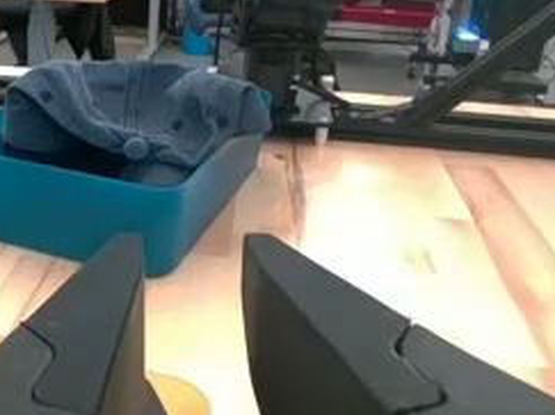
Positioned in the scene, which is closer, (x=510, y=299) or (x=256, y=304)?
(x=256, y=304)

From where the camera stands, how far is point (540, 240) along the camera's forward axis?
1.978 feet

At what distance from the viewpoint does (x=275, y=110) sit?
74.7 cm

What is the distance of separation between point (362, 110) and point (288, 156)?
0.409ft

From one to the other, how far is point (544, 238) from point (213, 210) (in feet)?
0.824

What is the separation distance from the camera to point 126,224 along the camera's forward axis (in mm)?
463

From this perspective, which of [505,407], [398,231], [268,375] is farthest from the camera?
[398,231]

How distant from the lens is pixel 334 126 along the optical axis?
769 mm

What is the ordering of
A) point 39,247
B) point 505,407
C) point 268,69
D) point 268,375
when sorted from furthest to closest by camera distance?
1. point 268,69
2. point 39,247
3. point 268,375
4. point 505,407

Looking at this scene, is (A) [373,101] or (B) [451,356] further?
(A) [373,101]

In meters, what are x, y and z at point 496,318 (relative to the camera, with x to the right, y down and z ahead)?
(0.129, 0.066, 0.493)

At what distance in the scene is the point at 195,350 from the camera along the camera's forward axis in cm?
41.9

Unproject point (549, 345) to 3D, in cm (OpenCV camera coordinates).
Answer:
(15.2, 7.8, 47.1)

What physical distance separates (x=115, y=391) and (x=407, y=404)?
2.6cm

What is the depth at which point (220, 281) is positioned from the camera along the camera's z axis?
1.605 ft

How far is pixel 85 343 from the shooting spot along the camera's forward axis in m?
0.071

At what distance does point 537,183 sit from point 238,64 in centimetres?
29.6

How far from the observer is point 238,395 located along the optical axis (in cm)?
39.0

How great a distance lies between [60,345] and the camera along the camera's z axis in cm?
7.0

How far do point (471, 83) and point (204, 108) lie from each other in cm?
32.4

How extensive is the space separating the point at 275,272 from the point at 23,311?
373mm

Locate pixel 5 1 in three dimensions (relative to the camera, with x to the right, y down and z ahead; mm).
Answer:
(-785, -599, 2009)

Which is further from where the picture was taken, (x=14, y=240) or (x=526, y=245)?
(x=526, y=245)
